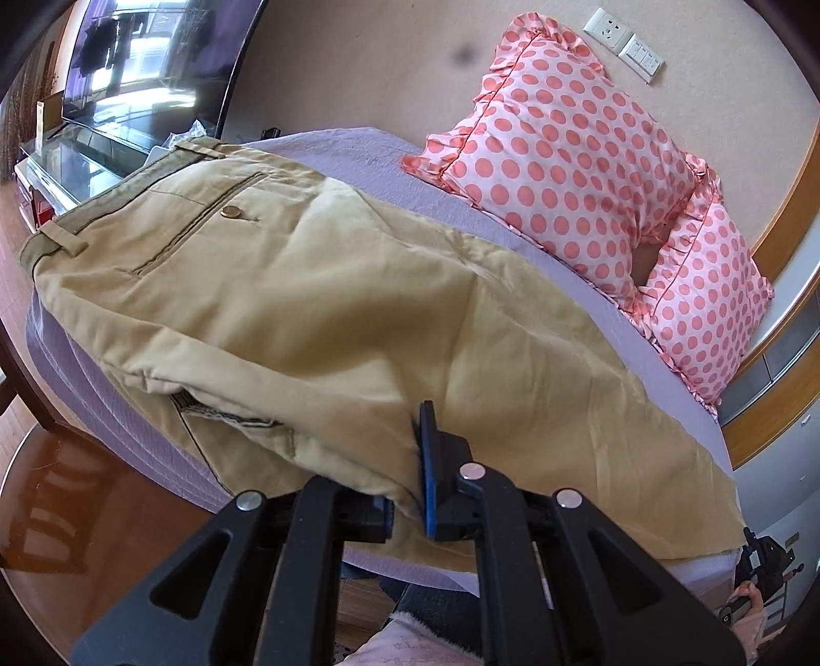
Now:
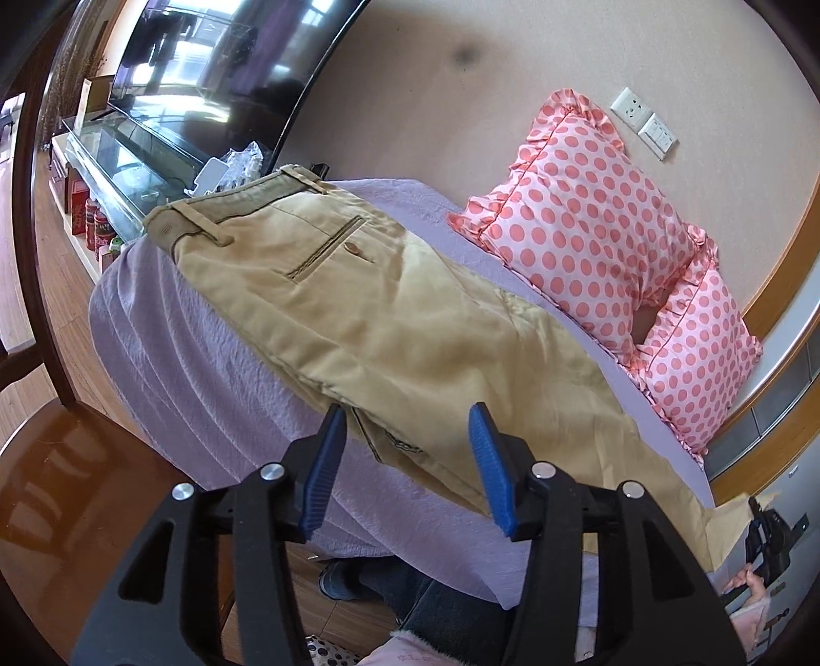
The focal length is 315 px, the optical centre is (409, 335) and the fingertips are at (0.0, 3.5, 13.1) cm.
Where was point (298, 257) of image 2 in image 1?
[158, 243]
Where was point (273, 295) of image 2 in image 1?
[109, 298]
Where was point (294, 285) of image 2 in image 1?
[136, 281]
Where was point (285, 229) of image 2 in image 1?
[154, 213]
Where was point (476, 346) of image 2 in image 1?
[394, 303]
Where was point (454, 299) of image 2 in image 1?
[368, 245]
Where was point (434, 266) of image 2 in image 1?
[351, 208]
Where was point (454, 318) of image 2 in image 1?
[361, 270]
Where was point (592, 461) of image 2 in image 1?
[580, 441]
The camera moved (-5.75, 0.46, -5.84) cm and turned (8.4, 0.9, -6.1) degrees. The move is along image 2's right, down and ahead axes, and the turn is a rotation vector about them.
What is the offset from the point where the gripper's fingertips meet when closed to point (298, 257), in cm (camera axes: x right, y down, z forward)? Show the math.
Same point in image 1: (158, 243)
Lens distortion: too large to triangulate
Depth ≈ 17.9 cm
Right of the camera ≈ -6.7 cm
Down from the camera ≈ -4.7 cm
Offset = (right, down, depth) - fingertips = (-6.7, -4.7, 17.9) - (0.0, 3.5, 13.1) = (-6.7, -8.2, 4.8) cm
Between the fingers? no
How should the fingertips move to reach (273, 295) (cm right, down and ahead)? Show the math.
Same point in image 1: (109, 298)
Lens distortion: too large to triangulate
Depth ≈ 14.6 cm
Right of the camera ≈ -6.8 cm
Down from the camera ≈ -2.0 cm
Offset = (right, down, depth) - fingertips = (-6.8, -2.0, 14.6) - (0.0, 3.5, 13.1) = (-6.8, -5.5, 1.5) cm
Between the fingers? no
